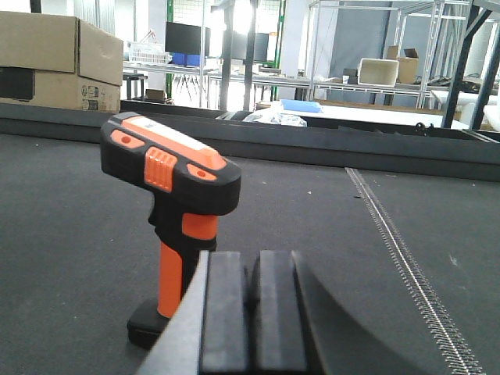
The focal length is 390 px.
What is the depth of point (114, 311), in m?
0.371
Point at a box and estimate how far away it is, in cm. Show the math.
Position in the image: (72, 56)
Endpoints: (56, 106), (63, 15)
Span in the image = sqrt((63 - 56)^2 + (106 - 15)^2) = 91 px
Actual span: about 21.7 cm
Depth = focal length * actual span / span in the image = 390 * 21.7 / 91 = 93.0 cm
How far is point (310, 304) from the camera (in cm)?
9.4
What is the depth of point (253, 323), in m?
0.090
